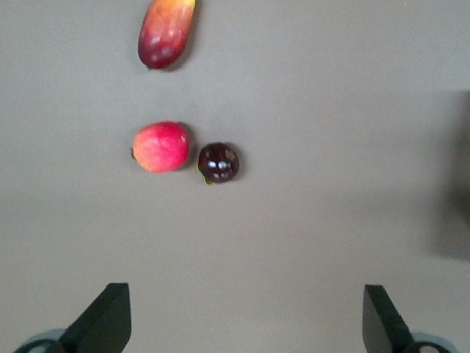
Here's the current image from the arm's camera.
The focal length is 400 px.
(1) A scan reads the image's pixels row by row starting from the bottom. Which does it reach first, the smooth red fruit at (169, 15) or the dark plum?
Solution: The dark plum
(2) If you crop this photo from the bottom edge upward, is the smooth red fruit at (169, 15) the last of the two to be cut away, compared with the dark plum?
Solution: Yes
